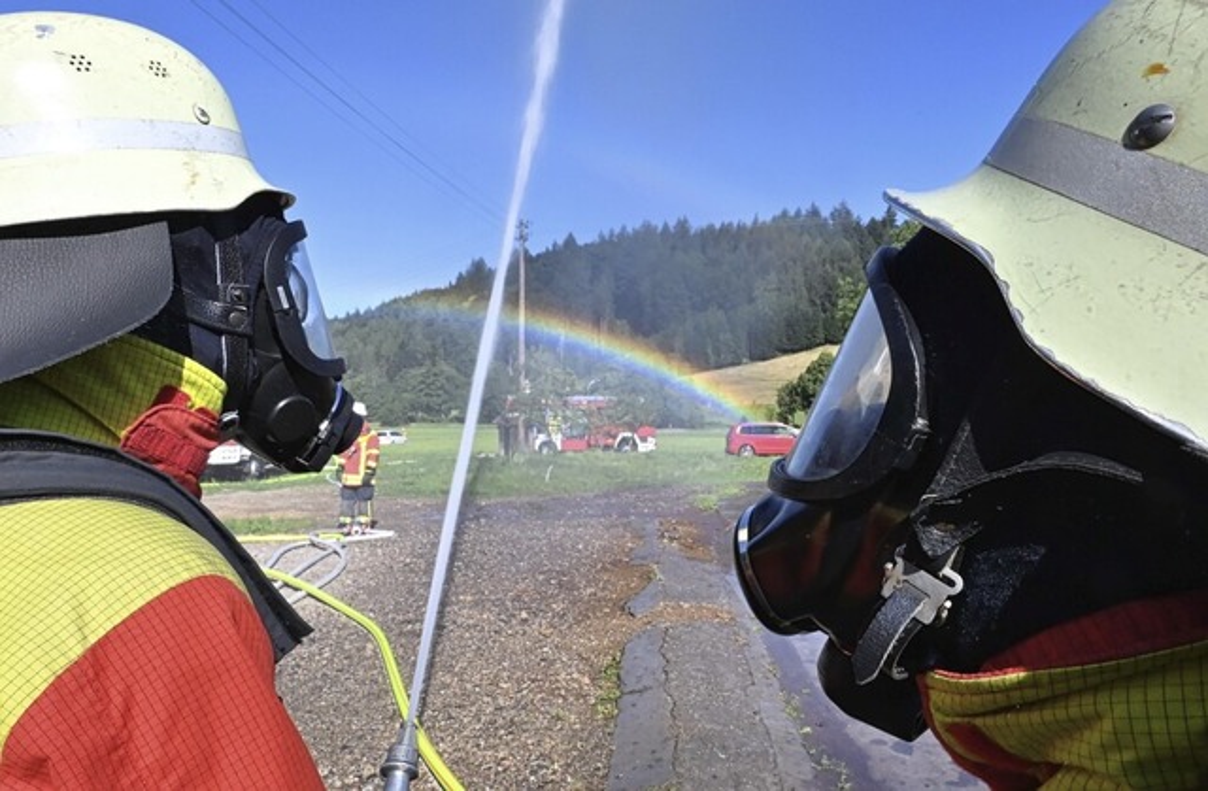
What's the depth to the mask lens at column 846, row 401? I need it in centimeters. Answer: 81.2 cm
